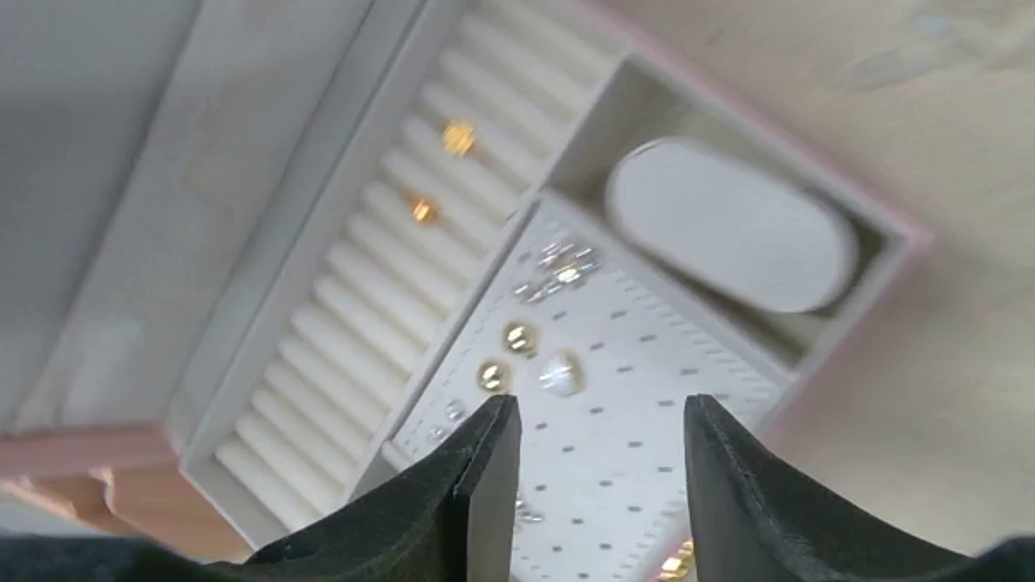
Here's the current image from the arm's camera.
Query: Please tell me the depth of the tiny gold stud at (457,131) as seen from the camera.
A: 25cm B: 47cm
Result: A
Query: Please tell me the depth of the white oval cushion at (725,222) as seen from the camera.
A: 86cm B: 21cm C: 175cm D: 43cm
Result: B
Query: How long is the white oval cushion at (725,222) please?
A: 7cm B: 16cm
Result: A
Query: Can I get the width of the white oval cushion at (725,222)?
A: 10cm B: 3cm C: 6cm
Result: B
